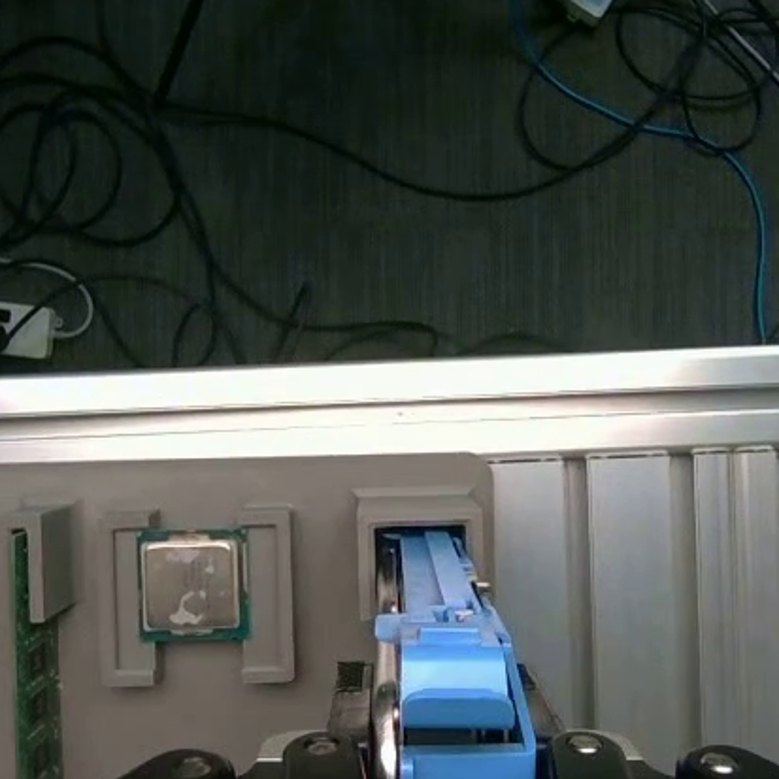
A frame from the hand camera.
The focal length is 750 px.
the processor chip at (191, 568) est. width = 3.5 cm
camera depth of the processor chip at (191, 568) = 24.9 cm
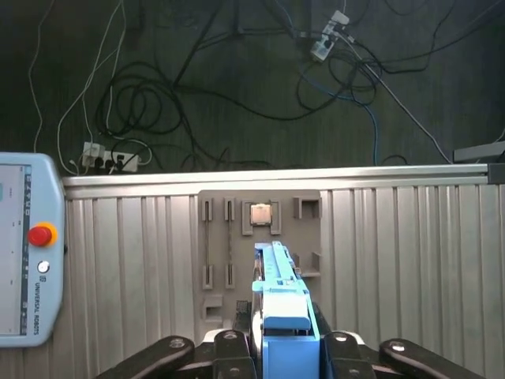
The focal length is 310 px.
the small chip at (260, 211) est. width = 3.5 cm
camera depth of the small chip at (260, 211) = 51.7 cm
